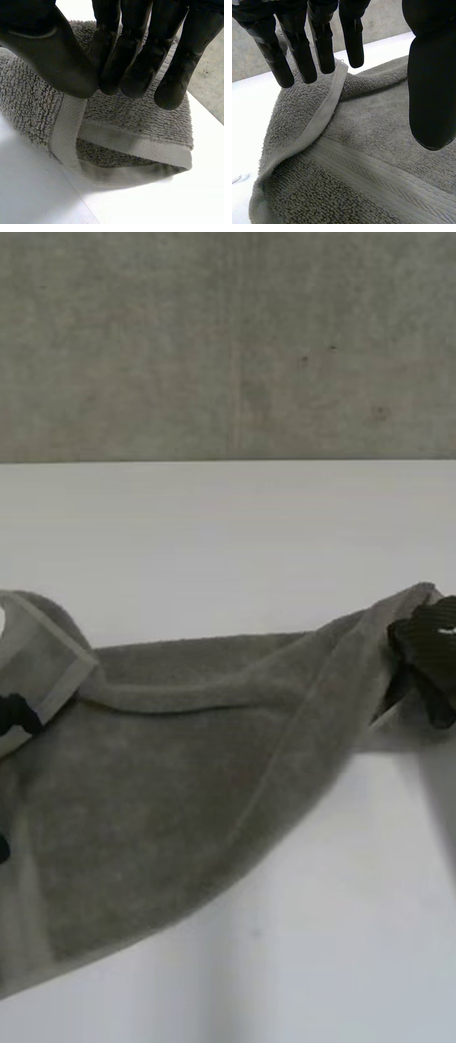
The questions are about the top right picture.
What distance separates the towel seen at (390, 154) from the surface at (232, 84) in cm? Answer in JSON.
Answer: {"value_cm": 64.8}
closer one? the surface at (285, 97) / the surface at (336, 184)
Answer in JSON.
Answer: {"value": "surface at (336, 184)"}
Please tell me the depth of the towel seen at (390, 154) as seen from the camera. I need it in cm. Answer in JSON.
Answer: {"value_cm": 16.5}
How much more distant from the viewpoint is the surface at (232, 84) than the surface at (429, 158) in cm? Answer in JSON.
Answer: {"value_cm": 48.9}
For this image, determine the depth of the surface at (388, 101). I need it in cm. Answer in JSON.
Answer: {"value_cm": 24.7}
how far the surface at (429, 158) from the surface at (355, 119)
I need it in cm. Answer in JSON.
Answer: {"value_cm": 10.2}
